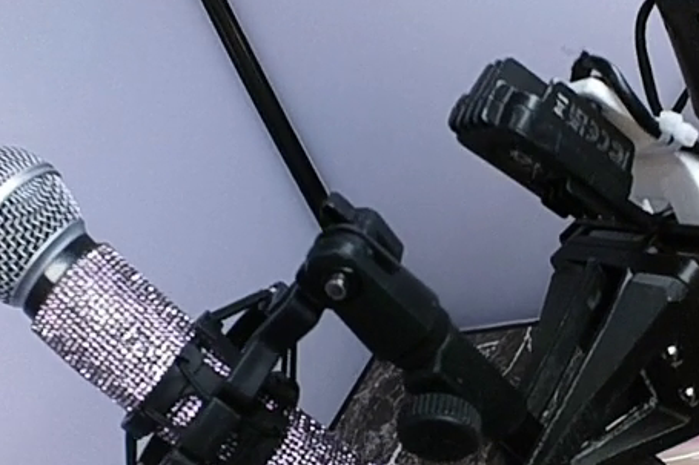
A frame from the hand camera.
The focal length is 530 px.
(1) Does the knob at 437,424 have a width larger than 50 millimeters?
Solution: no
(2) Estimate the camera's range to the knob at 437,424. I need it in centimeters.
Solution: 12.4 centimeters
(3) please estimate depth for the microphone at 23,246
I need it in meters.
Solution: 0.125 meters
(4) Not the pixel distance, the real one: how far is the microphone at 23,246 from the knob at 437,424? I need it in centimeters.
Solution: 13.0 centimeters
